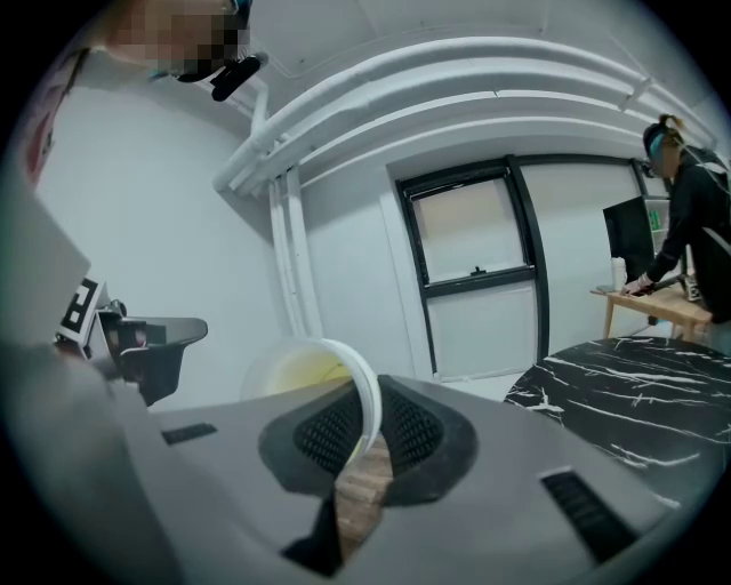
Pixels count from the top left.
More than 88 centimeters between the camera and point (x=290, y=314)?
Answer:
yes
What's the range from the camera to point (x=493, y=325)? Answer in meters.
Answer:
1.183 meters
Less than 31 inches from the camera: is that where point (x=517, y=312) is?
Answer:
no
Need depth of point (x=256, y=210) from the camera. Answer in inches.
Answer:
49.6 inches
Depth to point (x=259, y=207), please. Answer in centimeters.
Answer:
129.2 centimeters
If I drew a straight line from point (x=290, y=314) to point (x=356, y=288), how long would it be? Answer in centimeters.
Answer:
49.9 centimeters
